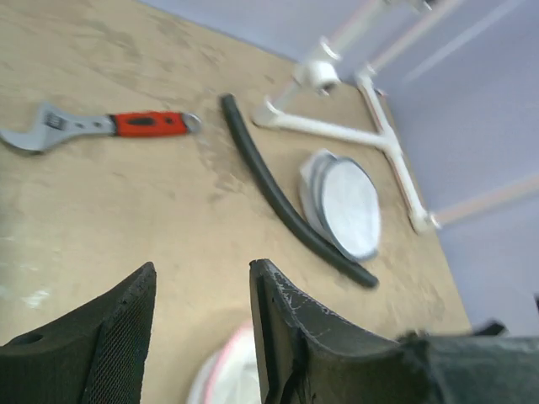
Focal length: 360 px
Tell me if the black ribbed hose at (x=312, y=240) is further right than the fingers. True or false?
True.

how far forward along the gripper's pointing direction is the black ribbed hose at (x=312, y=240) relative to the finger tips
Looks like 24.3cm.

